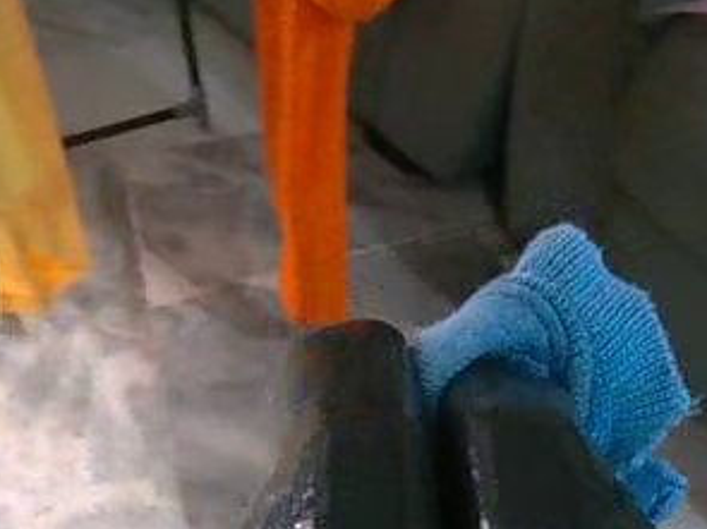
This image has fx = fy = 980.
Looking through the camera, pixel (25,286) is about 0.945 metres away.
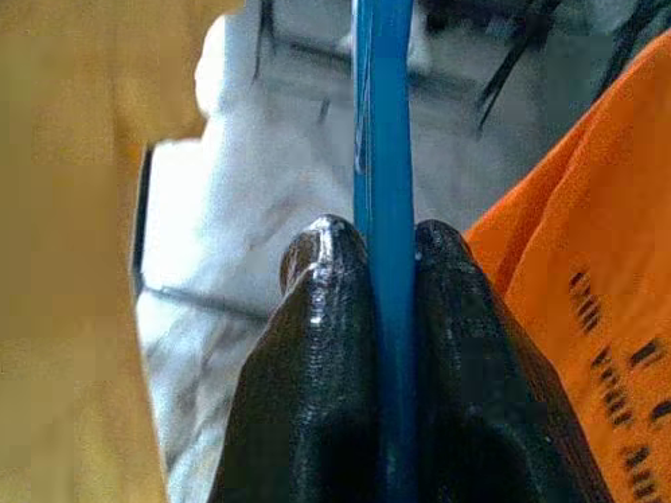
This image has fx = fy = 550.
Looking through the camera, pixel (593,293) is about 0.345 metres away.
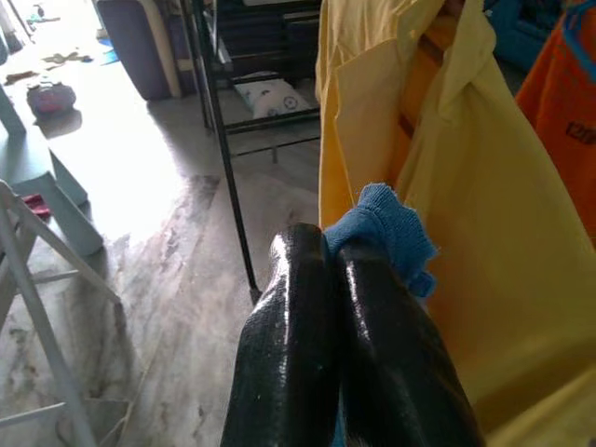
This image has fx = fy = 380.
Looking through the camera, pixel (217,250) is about 1.066 metres away.
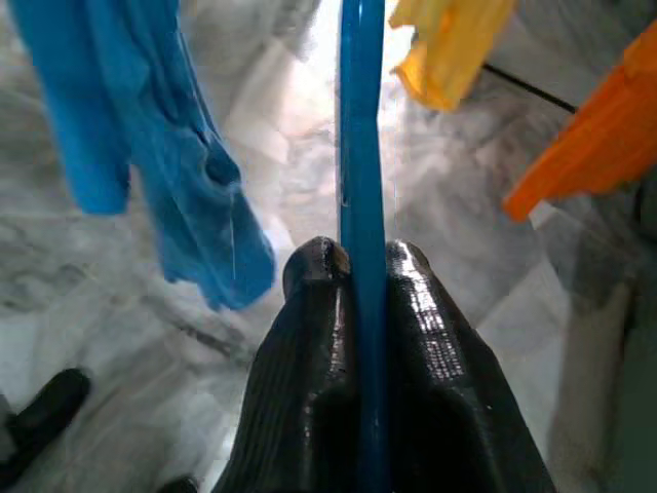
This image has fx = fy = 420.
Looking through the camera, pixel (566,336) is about 0.897 metres away.
